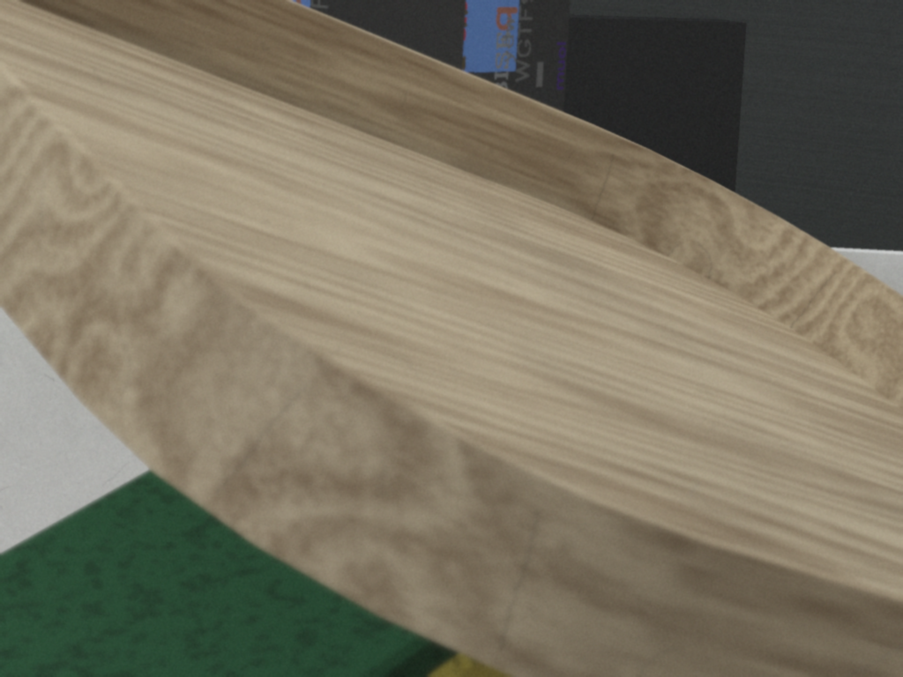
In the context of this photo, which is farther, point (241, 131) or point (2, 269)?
point (241, 131)

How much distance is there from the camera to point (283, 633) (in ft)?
1.14

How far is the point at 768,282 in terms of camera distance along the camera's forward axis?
0.57 m

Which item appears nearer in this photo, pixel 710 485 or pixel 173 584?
pixel 173 584

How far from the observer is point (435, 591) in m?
0.29

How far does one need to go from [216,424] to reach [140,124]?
154 mm

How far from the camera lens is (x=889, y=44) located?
3543mm

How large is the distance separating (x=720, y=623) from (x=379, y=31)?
355 millimetres

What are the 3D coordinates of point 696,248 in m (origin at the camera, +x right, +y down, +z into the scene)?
(0.048, -0.018, 0.573)

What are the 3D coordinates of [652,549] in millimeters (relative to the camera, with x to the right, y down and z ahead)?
(21, 22, 297)

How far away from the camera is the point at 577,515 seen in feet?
0.96

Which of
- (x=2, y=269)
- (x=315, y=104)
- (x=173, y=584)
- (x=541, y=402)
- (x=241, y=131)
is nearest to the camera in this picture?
(x=2, y=269)

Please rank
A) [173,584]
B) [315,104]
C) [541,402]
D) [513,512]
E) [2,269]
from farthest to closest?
[315,104] → [541,402] → [173,584] → [2,269] → [513,512]

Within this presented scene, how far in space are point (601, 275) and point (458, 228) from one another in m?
0.04

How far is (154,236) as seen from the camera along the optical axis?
1.009ft

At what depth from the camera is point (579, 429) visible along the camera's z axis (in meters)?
0.40

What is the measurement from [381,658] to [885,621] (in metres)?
0.06

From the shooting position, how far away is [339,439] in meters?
0.29

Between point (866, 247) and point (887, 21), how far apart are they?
28.0 centimetres

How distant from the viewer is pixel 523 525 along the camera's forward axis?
11.50 inches

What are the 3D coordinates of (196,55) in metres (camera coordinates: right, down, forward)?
(-0.045, -0.050, 0.510)

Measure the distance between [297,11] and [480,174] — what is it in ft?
0.18
